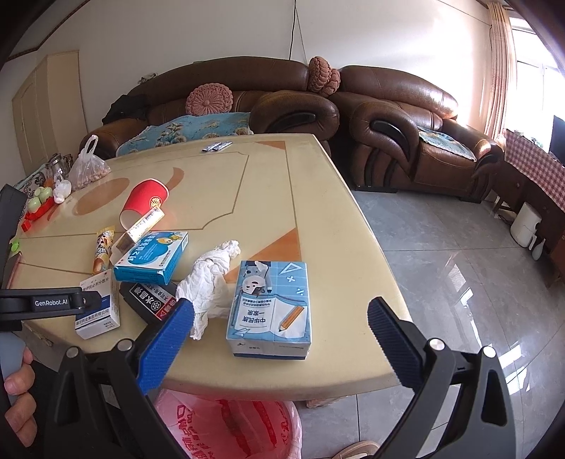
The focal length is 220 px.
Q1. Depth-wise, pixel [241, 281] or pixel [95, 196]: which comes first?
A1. It's pixel [241, 281].

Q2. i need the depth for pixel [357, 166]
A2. The depth is 1217 millimetres.

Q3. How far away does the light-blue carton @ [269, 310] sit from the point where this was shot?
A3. It's roughly 163 millimetres from the lens.

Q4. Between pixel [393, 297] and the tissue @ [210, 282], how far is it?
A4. Just about 198 millimetres.

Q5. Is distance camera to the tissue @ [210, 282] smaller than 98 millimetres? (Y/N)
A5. N

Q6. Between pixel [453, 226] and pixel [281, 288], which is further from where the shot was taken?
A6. It would be pixel [453, 226].

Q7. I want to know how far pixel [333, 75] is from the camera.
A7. Maybe 1327 millimetres.

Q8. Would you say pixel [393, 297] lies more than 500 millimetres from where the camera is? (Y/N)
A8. N

